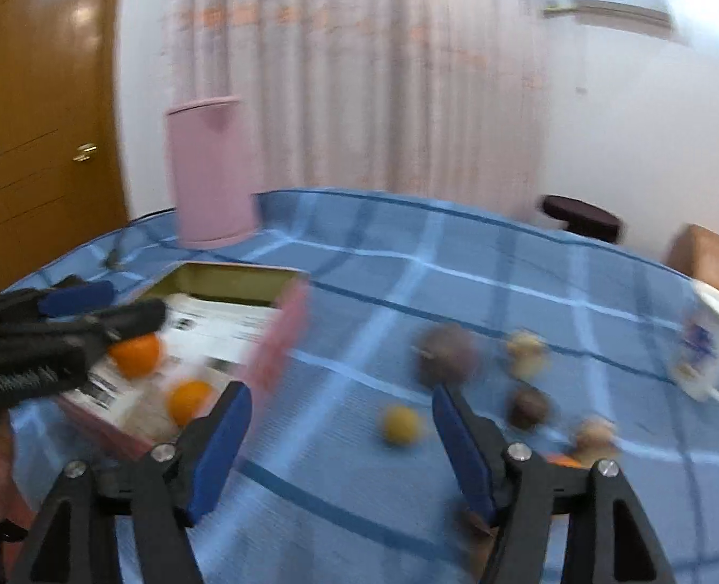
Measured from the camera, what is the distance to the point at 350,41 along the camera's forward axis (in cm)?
103.5

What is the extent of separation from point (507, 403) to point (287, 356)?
168 mm

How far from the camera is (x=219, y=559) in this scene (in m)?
0.11

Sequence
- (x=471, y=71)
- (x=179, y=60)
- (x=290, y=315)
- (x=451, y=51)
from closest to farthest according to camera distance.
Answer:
(x=290, y=315), (x=179, y=60), (x=451, y=51), (x=471, y=71)

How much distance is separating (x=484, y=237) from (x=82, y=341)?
0.43 m

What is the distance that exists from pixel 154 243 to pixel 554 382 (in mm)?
581

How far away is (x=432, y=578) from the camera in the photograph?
11.1cm

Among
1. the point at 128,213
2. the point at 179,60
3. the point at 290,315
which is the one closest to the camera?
the point at 290,315

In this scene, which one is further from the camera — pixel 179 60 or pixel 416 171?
pixel 416 171

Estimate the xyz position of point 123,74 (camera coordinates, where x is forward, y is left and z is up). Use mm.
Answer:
(695, 768, 741)

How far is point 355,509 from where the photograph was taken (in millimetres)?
147

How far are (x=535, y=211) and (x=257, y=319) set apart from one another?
2612mm

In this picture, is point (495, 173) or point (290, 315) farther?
point (495, 173)

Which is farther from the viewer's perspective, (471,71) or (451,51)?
(471,71)

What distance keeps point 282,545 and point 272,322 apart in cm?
14.3

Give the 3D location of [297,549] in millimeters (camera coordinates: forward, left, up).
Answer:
(124, 29, -128)

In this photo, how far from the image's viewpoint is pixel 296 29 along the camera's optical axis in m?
0.87

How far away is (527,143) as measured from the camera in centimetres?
194.9

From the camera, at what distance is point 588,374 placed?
23.1cm

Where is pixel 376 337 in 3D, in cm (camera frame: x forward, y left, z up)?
(28.0, -1.5, -3.9)

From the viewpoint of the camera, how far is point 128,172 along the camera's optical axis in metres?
0.87

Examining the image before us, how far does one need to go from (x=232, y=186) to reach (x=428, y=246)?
295 millimetres

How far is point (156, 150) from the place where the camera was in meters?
0.86
